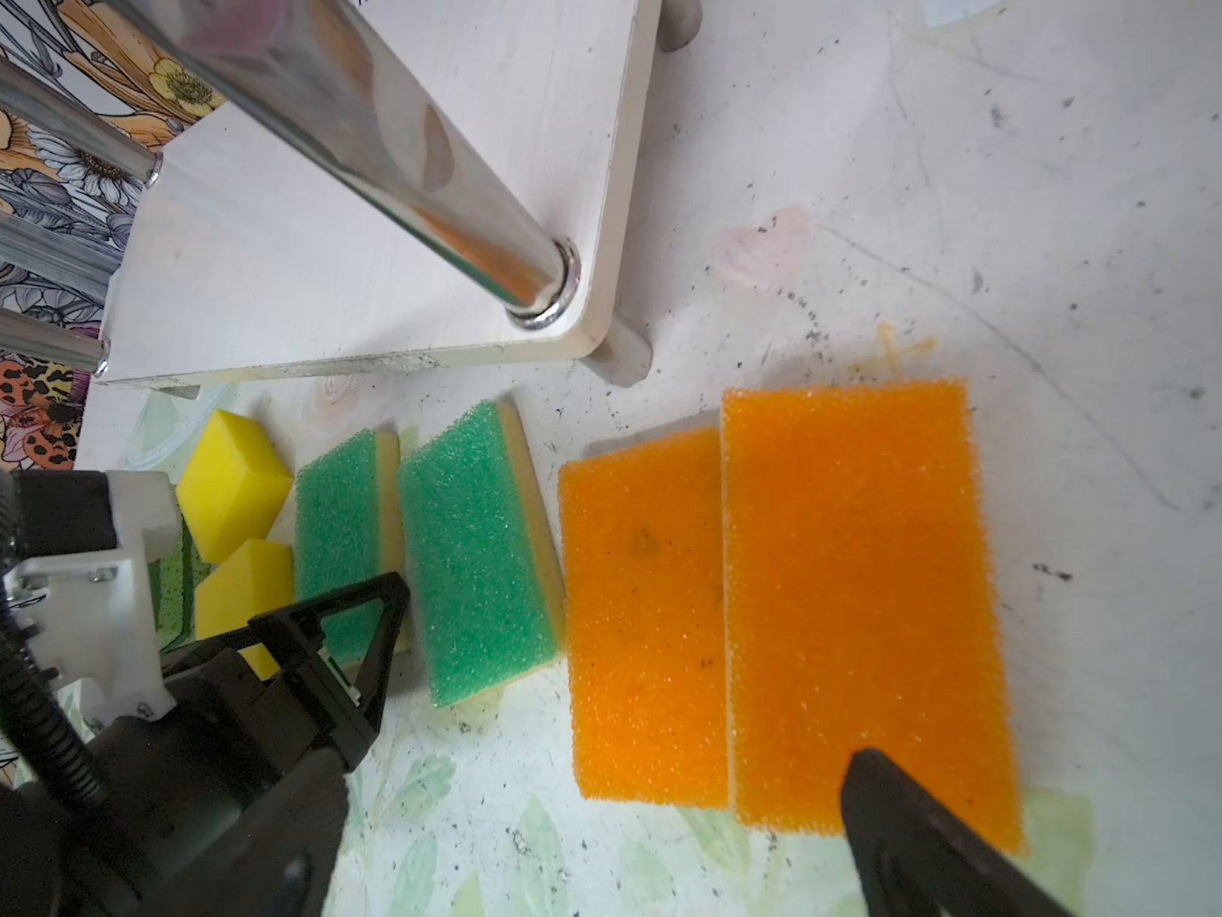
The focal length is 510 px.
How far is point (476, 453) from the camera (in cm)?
23.9
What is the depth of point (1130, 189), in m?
0.15
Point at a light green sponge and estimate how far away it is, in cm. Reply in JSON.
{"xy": [479, 542], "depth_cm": 23.0}
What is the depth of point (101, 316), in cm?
73.6
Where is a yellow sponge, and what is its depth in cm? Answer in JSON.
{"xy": [234, 485], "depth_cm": 33.5}
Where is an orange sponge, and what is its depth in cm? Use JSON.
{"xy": [861, 619], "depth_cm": 13.9}
